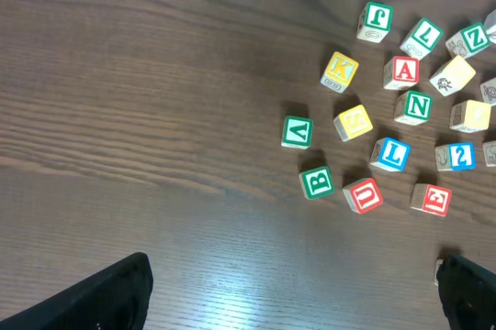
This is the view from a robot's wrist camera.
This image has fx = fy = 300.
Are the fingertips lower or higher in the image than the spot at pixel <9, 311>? higher
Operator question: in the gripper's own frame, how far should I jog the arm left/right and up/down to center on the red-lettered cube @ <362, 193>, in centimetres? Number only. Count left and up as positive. -8, -10
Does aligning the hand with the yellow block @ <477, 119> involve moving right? yes
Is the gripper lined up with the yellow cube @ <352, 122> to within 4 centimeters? no
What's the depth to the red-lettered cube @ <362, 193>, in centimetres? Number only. 32
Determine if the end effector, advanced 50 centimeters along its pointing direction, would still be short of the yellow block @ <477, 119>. no
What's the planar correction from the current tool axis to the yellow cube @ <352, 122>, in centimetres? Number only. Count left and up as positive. -7, -3
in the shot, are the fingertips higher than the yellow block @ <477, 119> no
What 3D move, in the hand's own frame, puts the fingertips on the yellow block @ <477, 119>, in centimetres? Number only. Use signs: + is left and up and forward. -21, -3, 26
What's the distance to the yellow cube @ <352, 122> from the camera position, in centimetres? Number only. 33
